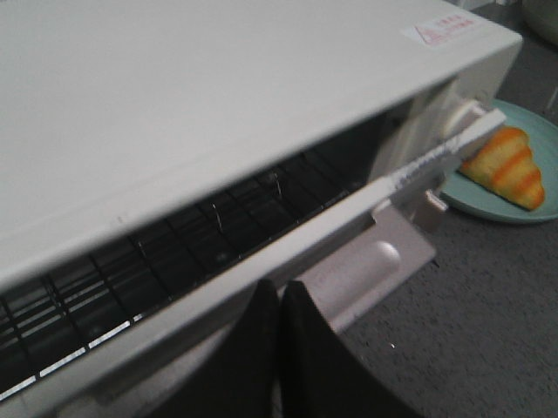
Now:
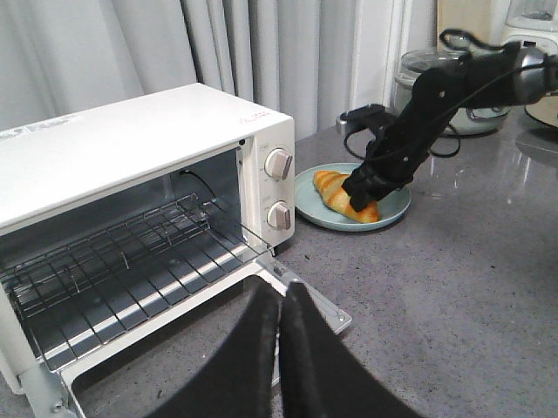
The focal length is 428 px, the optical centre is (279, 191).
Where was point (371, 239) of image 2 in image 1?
[530, 236]
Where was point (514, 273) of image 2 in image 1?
out of view
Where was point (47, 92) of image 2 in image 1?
out of view
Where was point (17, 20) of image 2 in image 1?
out of view
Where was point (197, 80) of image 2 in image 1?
out of view
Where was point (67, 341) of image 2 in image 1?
out of view
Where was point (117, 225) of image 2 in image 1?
hidden
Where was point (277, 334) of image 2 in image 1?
on the gripper
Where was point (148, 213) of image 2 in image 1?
hidden
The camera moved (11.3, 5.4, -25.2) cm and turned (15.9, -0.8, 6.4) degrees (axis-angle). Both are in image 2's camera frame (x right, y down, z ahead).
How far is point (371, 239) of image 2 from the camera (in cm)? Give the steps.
Same point in image 1: (530, 236)
Lens distortion: small
Without the rotation = (530, 236) rotated by (-15.9, 0.8, -6.4) degrees = (565, 332)
Shift in x = 565 - 371 = 194 px
Pixels from centre = 565 - 279 = 286 px
Depth = (focal length × move right - pixels from centre × move ahead) / shift = (428 × 11.3 - 286 × (-25.2)) / 194 = (4836.4 - (-7207.2)) / 194 = 12043.6 / 194 = 62.1 cm
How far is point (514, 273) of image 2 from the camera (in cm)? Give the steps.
Same point in image 1: out of view, so can't triangulate
Estimated depth ≈ 56.2 cm
